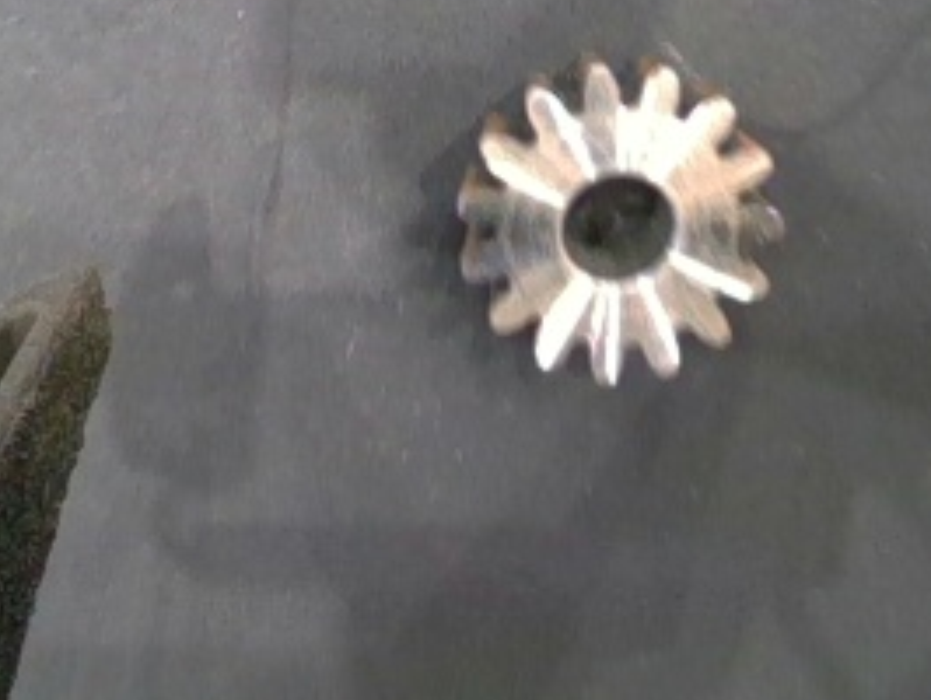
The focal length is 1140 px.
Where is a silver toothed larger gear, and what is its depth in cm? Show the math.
Position in the image: (614, 208)
Edge pixels: (468, 231), (775, 213)
Apparent size = sqrt((775 - 468)^2 + (231 - 213)^2) = 308 px
True size ≈ 4.0 cm
Depth = focal length * true size / apparent size = 1140 * 4.0 / 308 = 14.8 cm
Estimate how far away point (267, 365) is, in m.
0.185
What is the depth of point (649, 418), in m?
0.184
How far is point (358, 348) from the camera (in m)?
0.183
